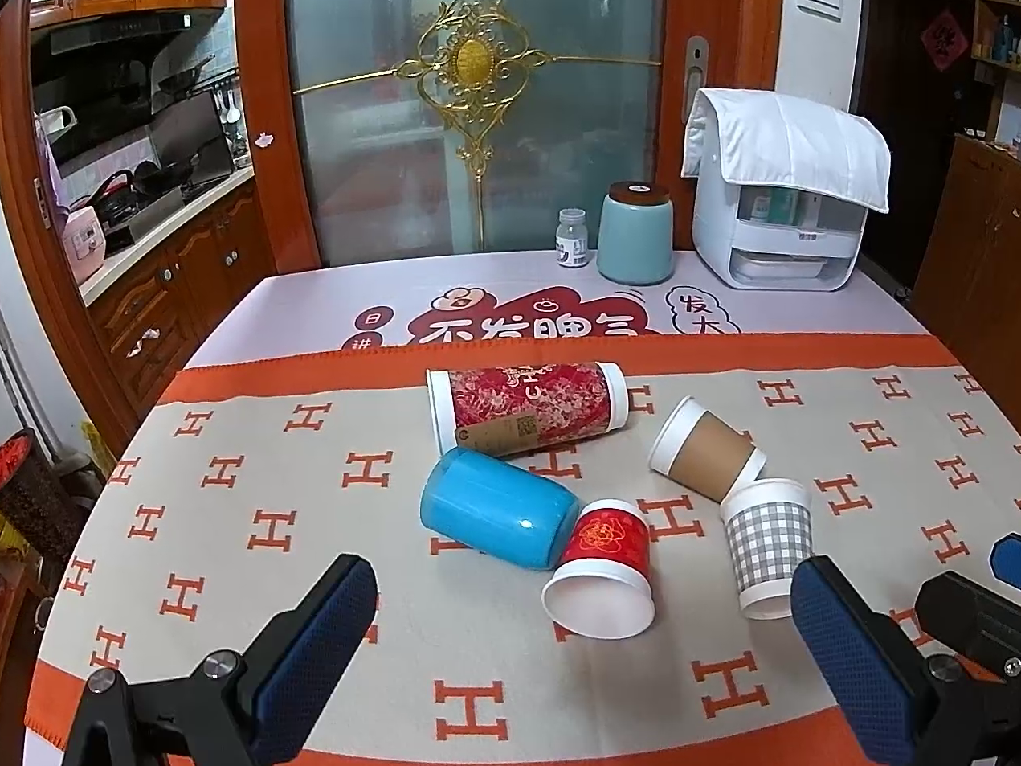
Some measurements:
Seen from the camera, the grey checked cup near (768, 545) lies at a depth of 316 mm.
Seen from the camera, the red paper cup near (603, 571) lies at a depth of 291 mm.
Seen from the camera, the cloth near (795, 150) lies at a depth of 556 mm.
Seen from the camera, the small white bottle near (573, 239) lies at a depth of 731 mm.
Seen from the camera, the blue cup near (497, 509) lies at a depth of 342 mm.
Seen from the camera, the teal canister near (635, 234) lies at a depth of 663 mm.
